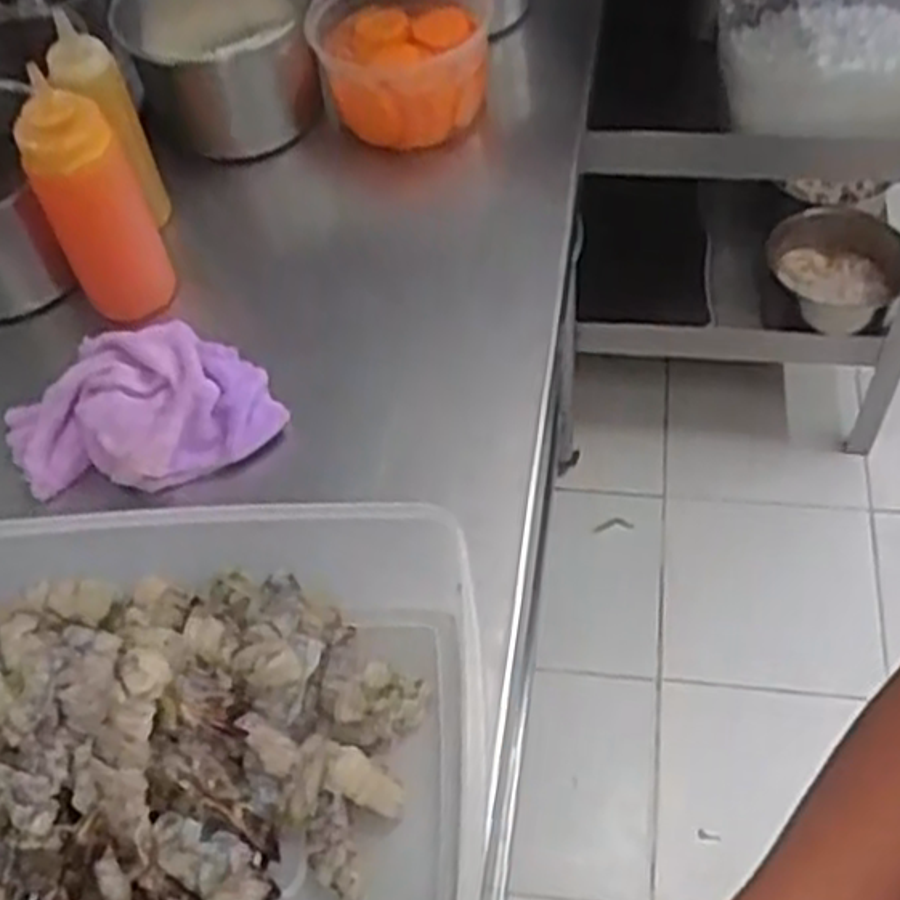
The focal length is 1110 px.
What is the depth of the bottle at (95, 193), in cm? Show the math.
Endpoints: (29, 63), (154, 315)
Real span ≈ 19.0 cm
Span in the image = sqrt((154 - 29)^2 + (315 - 63)^2) = 281 px
Depth = focal length * real span / span in the image = 1110 * 19.0 / 281 = 75.1 cm
